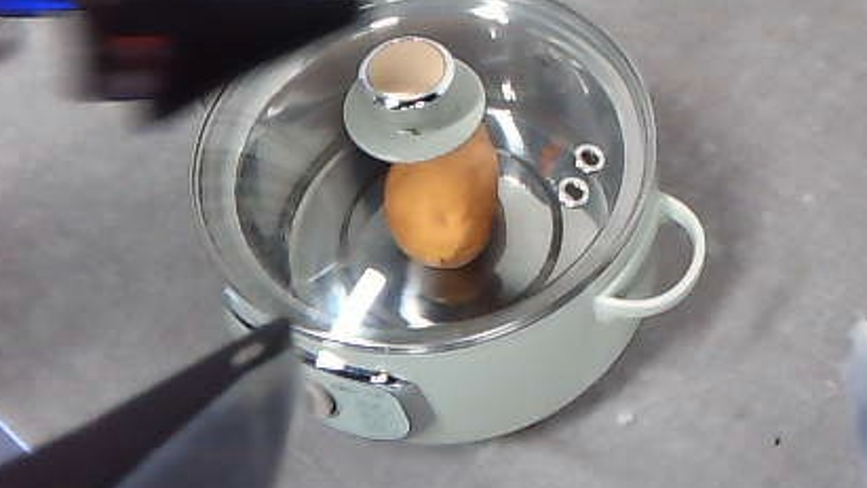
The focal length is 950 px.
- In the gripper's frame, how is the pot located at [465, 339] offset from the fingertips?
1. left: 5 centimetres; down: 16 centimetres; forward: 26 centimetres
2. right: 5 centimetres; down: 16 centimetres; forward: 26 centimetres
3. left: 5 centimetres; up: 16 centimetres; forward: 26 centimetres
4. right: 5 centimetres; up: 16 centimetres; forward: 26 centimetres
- 1. left: 5 centimetres; down: 16 centimetres; forward: 26 centimetres
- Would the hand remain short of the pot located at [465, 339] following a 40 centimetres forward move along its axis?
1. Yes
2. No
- 2. No
